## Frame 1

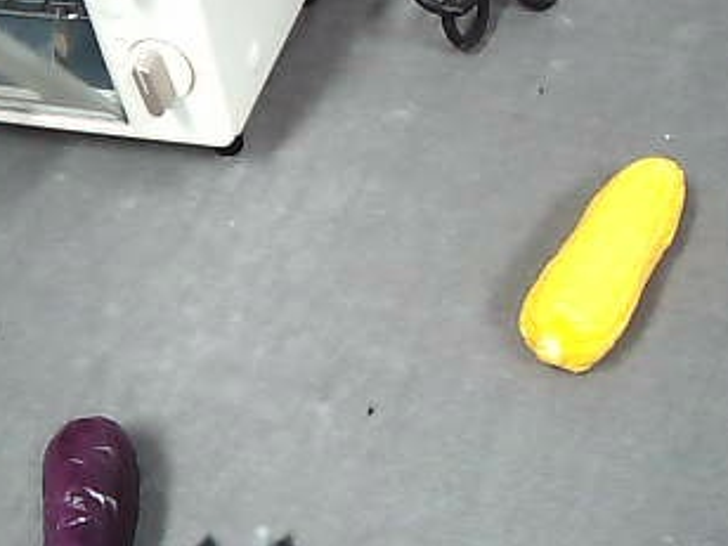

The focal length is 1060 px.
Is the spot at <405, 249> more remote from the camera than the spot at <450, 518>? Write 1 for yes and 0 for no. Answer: 1
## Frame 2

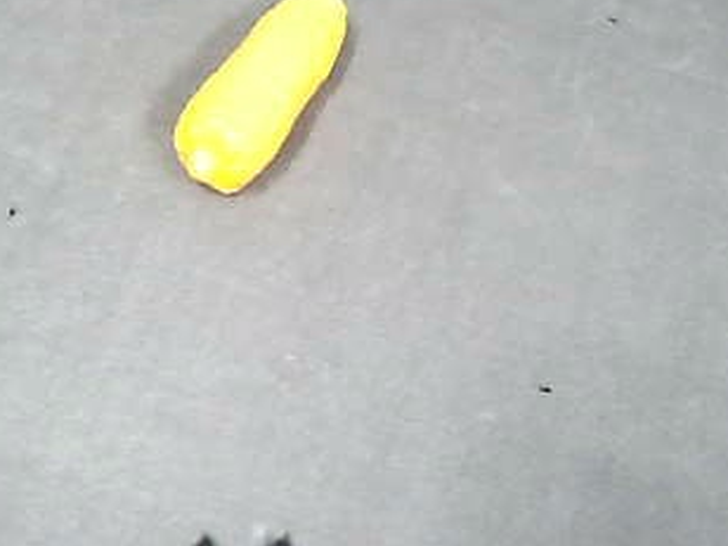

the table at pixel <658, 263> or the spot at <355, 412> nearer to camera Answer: spot at <355, 412>
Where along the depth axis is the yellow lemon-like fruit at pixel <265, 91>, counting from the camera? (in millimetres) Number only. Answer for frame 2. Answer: 484
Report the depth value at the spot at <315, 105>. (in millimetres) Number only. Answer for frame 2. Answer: 537
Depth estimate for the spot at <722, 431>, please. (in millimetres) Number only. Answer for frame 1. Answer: 483
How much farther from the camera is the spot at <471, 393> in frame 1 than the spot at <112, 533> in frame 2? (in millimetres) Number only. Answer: 112
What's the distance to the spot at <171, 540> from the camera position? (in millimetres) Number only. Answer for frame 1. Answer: 466
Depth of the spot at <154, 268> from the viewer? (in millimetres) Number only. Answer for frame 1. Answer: 575
